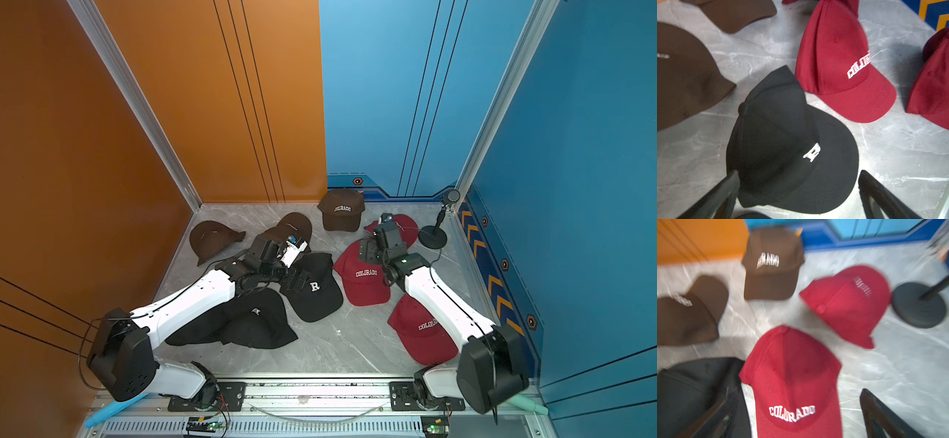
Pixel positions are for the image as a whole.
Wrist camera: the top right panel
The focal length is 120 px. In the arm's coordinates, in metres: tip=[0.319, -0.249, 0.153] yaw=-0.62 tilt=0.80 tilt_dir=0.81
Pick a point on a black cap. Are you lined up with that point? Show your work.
Black cap: at (780, 133)
Going straight down, the gripper lands at: (793, 167)
Offset right in the picture ≈ -0.018 m
Offset up in the picture ≈ 0.037 m
Picture right, in the arm's axes = (cos(yaw), sin(yaw)) = (cos(-0.62), sin(-0.62)) = (0.814, -0.581)
Picture up, in the arm's axes = (-sin(yaw), cos(yaw)) = (0.581, 0.814)
Move = offset right · picture right + offset up · picture up = -0.018 · (0.814, -0.581) + 0.037 · (0.581, 0.814) = (0.007, 0.041) m
Target = tip + move = (0.319, -0.249) + (0.007, 0.041) = (0.326, -0.208) m
Length of the move = √(0.007² + 0.041²) = 0.042 m
Lined up (within 0.02 m)? 0.042 ≥ 0.02, so no
